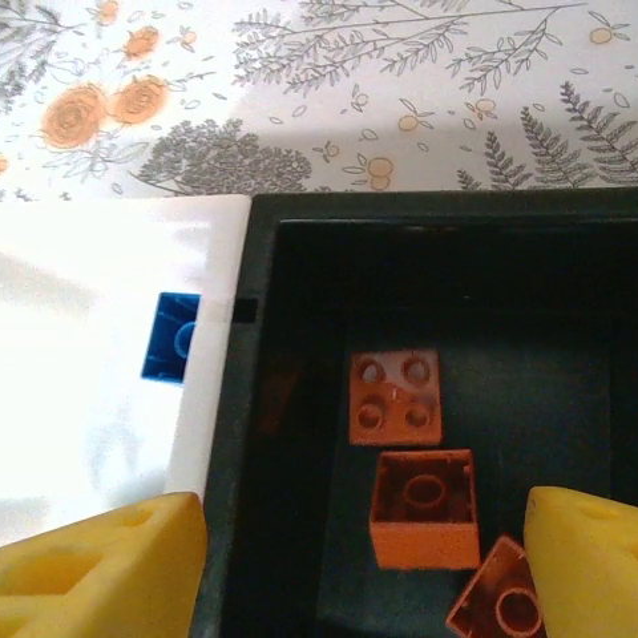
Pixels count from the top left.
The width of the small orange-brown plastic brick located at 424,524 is 31mm.
